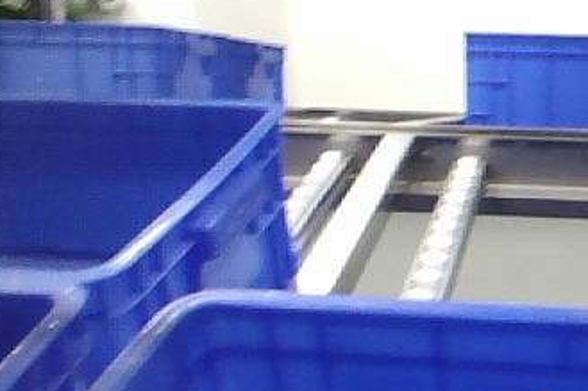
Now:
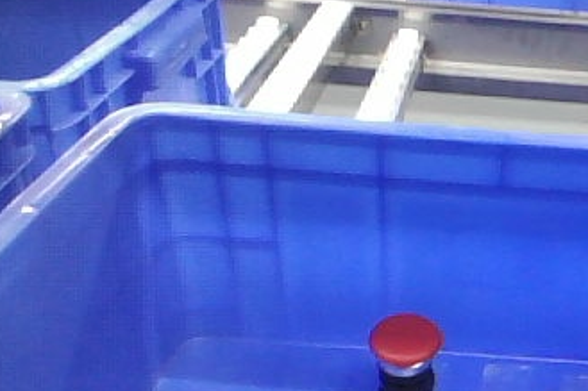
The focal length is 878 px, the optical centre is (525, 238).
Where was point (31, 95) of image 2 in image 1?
[88, 287]
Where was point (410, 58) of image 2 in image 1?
[470, 185]
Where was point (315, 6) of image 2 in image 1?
[377, 138]
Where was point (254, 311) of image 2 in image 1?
out of view
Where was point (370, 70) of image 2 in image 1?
[433, 197]
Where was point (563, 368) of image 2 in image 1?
out of view
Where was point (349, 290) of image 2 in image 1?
out of view
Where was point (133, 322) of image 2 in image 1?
out of view
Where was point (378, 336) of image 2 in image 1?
out of view
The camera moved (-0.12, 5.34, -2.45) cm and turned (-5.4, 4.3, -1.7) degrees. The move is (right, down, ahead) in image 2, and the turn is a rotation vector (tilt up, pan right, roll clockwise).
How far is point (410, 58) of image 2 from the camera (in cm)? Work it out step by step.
Match in image 1: (470, 185)
Lens distortion: small
With the camera's turn undone = (470, 185) rotated by (5.4, -4.3, 1.7) degrees = (405, 98)
Shift in y = 98 - 58 = 40 px
Pixels from centre = 98 - 238 = -140 px
Depth = (focal length * move down - pixels from centre * move ahead) / shift = (878 * 5.34 - (-140) * (-2.45)) / 40 = (4688.52 - 343) / 40 = 4345.52 / 40 = 108.6 cm
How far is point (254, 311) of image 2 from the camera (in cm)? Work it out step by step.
Match in image 1: out of view, so can't triangulate
Depth: about 55.7 cm
